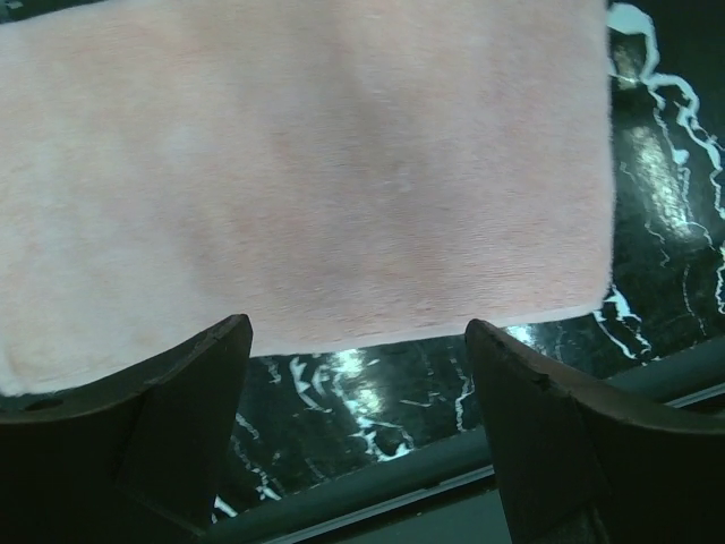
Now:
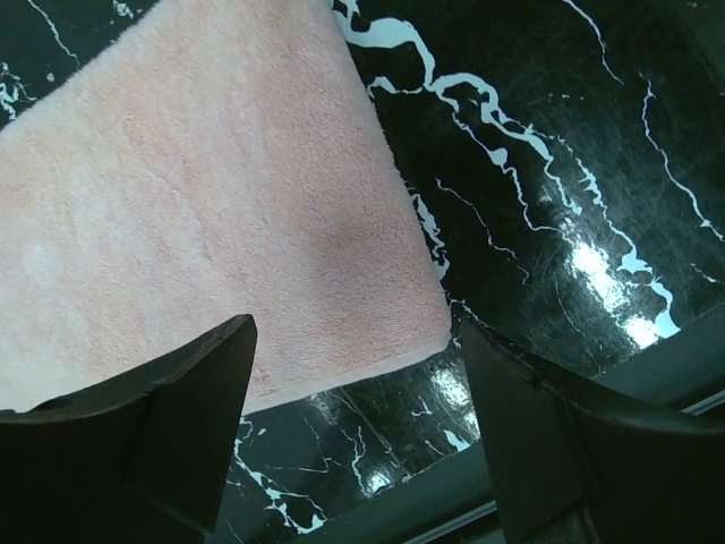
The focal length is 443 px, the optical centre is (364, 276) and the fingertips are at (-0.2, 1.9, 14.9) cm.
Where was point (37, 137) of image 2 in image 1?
[248, 4]
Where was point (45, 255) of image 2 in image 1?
[193, 138]
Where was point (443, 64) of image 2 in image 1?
[665, 64]
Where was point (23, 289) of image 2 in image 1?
[150, 170]
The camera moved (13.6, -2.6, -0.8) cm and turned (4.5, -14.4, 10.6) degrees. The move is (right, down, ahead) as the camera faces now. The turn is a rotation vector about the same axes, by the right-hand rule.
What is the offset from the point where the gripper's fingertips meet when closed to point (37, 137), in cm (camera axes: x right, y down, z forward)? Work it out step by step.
Same point in image 1: (248, 4)
Lens distortion: small
With the camera's turn undone = (248, 4) rotated by (-4.5, 14.4, -10.6) degrees = (323, 74)
Disparity in x = 323 - 37 = 286 px
Pixels from centre = 323 - 364 = -41 px
Depth = (focal length * move right - pixels from centre * move ahead) / disparity = (443 * 13.6 - (-41) * (-0.8)) / 286 = (6024.8 - 32.8) / 286 = 5992 / 286 = 21.0 cm
Right of the camera ≈ -15.7 cm
Down from the camera ≈ -6.6 cm
From the fingertips = (right, down, depth) - fingertips = (-15.7, -6.6, 21.0) - (-0.2, 1.9, 14.9) = (-15.5, -8.5, 6.1) cm
If I closed now, would that point be between the fingertips? no
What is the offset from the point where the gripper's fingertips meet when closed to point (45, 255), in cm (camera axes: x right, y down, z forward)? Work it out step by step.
Same point in image 1: (193, 138)
Lens distortion: small
With the camera's turn undone = (193, 138) rotated by (-4.5, 14.4, -10.6) degrees = (296, 204)
Disparity in x = 296 - 45 = 251 px
Pixels from centre = 296 - 364 = -68 px
Depth = (focal length * move right - pixels from centre * move ahead) / disparity = (443 * 13.6 - (-68) * (-0.8)) / 251 = (6024.8 - 54.4) / 251 = 5970.4 / 251 = 23.8 cm
Right of the camera ≈ -17.3 cm
Down from the camera ≈ -1.1 cm
From the fingertips = (right, down, depth) - fingertips = (-17.3, -1.1, 23.8) - (-0.2, 1.9, 14.9) = (-17.1, -3.0, 8.9) cm
If I closed now, would that point be between the fingertips? no
